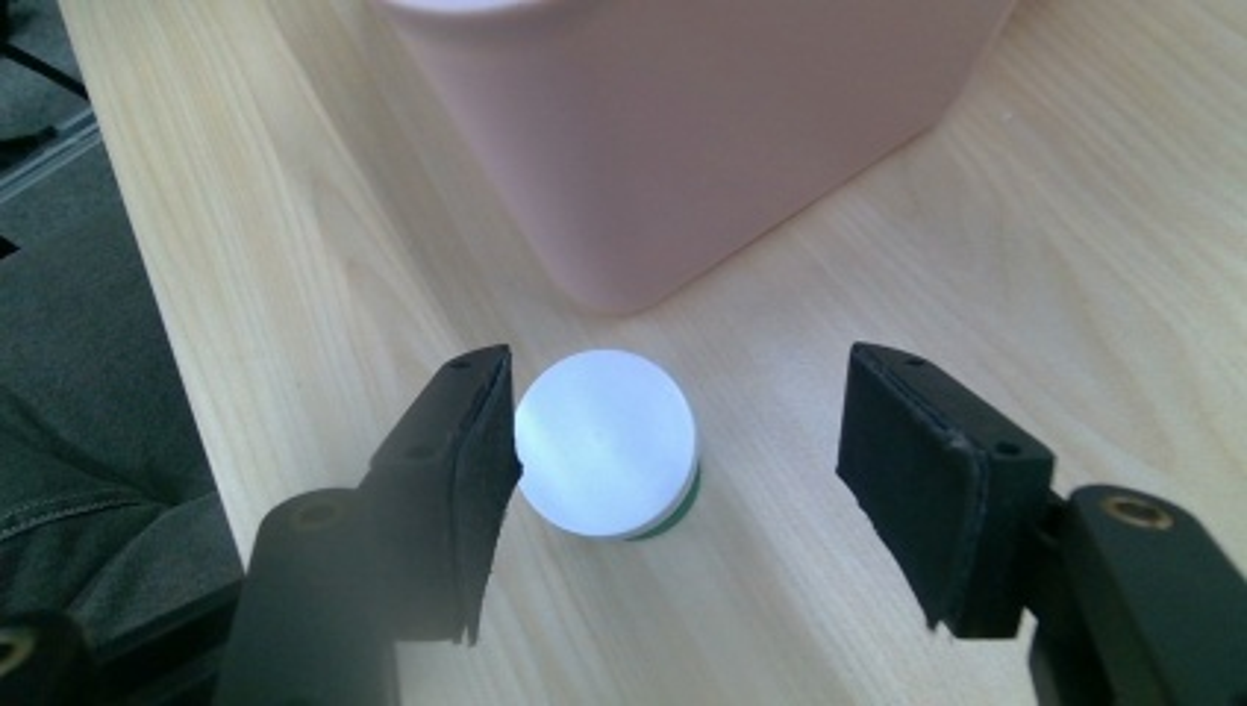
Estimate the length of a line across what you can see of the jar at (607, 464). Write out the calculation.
Actual size ~ 4.0 cm
Edges: (607, 351), (607, 536)
Apparent size = 536 - 351 = 185 px
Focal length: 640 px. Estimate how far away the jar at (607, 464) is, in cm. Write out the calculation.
Depth = focal length * actual size / apparent size = 640 * 4.0 / 185 = 13.8 cm
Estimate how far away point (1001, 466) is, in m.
0.068
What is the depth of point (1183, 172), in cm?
19.1
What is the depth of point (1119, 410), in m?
0.174
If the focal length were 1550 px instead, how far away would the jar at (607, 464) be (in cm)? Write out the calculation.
Depth = focal length * actual size / apparent size = 1550 * 4.0 / 185 = 33.5 cm
